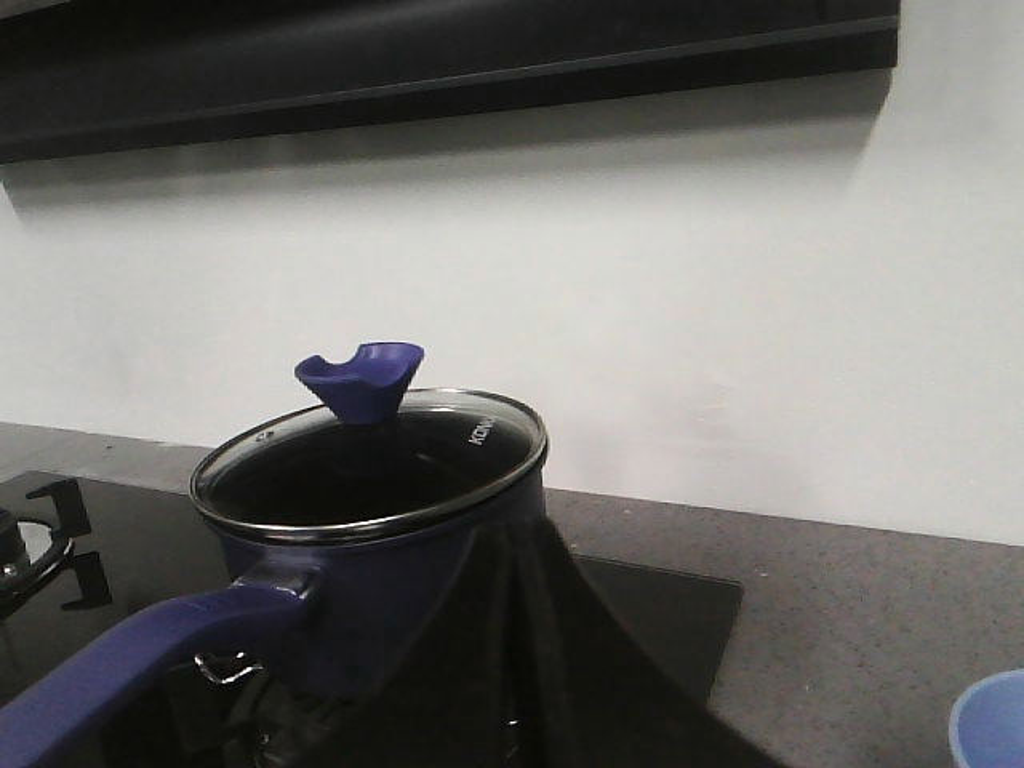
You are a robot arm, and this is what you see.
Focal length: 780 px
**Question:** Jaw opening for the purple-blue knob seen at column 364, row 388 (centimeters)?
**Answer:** 4.8

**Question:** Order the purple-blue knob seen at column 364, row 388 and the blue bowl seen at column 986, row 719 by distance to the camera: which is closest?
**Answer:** blue bowl

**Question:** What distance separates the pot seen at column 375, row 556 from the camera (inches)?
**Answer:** 12.2

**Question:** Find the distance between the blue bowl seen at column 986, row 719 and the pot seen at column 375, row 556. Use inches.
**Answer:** 8.6

